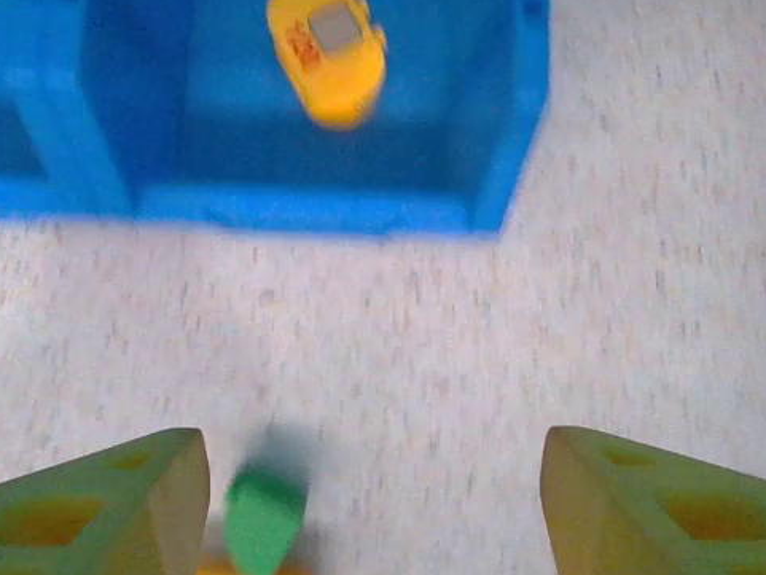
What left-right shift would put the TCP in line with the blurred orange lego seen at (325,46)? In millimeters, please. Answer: Estimate: 19 millimeters to the left.
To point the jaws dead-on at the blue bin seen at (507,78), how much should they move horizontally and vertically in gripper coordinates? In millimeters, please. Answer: You'd move 44 millimeters to the right and 26 millimeters up.
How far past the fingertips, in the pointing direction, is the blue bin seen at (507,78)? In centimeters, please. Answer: Looks like 13.3 centimeters.
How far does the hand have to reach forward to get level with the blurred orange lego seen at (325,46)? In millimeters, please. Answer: Around 203 millimeters to go.
